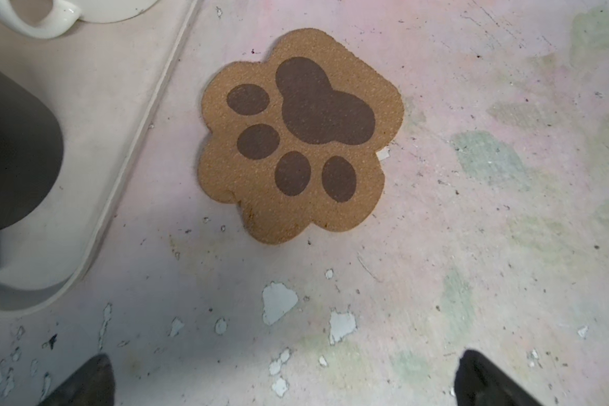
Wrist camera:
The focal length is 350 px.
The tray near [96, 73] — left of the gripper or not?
Yes
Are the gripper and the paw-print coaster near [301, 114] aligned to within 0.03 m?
Yes
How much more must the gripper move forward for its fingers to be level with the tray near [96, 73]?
15.1 cm
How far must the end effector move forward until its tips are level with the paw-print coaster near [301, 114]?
13.8 cm
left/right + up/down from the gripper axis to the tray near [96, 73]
Left by 11.6 cm, then up by 3.4 cm
